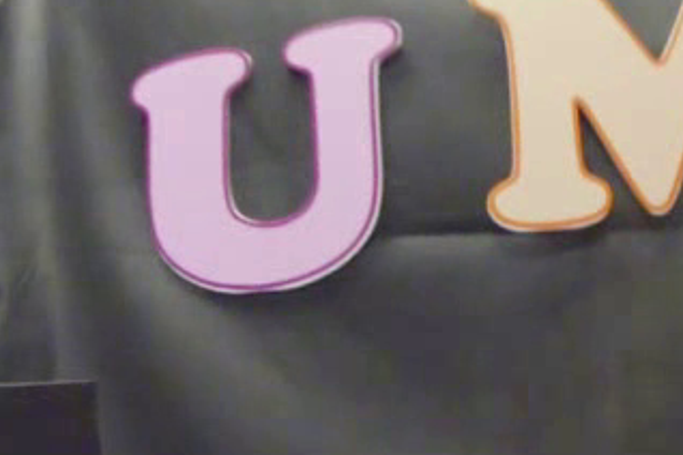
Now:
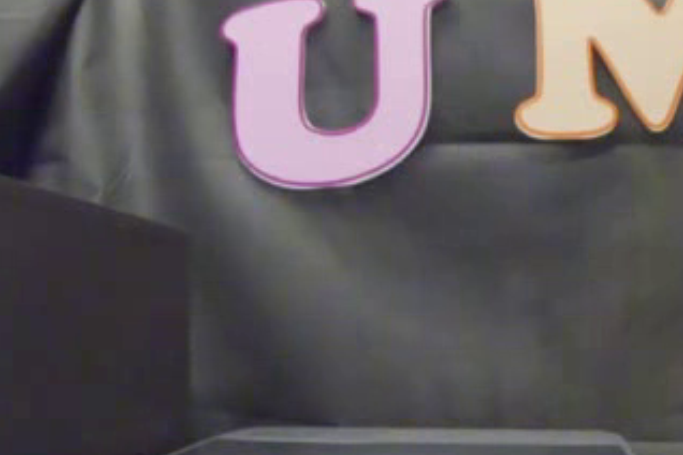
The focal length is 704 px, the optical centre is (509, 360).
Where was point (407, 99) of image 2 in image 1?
[354, 180]
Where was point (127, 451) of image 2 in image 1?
out of view
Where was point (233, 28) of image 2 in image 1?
[143, 92]
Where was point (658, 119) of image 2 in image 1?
[660, 199]
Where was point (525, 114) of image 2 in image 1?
[500, 199]
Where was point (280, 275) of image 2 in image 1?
[214, 395]
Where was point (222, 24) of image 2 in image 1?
[132, 86]
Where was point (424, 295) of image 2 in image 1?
[386, 417]
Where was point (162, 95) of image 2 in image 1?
[71, 173]
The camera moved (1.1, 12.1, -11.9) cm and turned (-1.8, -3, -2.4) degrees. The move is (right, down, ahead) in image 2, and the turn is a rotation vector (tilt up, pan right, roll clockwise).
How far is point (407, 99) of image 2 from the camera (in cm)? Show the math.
Same point in image 1: (354, 180)
Lens distortion: too large to triangulate
Depth by eye ≈ 74.3 cm
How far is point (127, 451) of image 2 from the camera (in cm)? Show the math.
Same point in image 1: out of view, so can't triangulate
Depth by eye ≈ 48.4 cm
